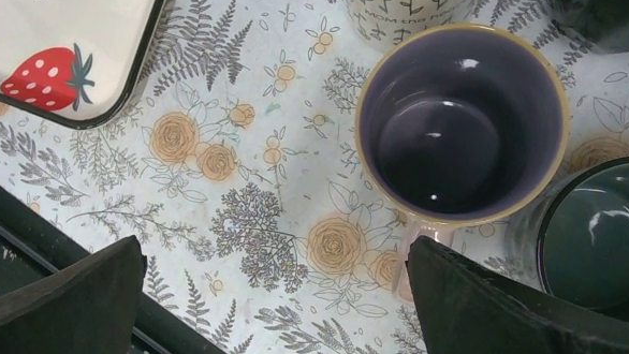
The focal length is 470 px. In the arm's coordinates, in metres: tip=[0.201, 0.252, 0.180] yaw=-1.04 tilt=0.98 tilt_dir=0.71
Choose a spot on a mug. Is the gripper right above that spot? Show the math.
Mug: at (464, 111)
Going straight down, the gripper lands at: (346, 235)
Offset right in the image: about 0.078 m
Offset up in the image: about 0.079 m
Image right, in the arm's axes = (cos(yaw), sin(yaw)) = (cos(-1.04), sin(-1.04)) = (0.506, -0.862)
Image up, in the arm's axes = (-sin(yaw), cos(yaw)) = (0.862, 0.506)
Move = offset right * image right + offset up * image up = 0.078 * (0.506, -0.862) + 0.079 * (0.862, 0.506) = (0.108, -0.027) m
Goal = tip + move = (0.201, 0.252) + (0.108, -0.027) = (0.309, 0.225) m
Length of the move = sqrt(0.108^2 + (-0.027)^2) = 0.111 m
Lined up (within 0.02 m)? 0.111 >= 0.02, so no
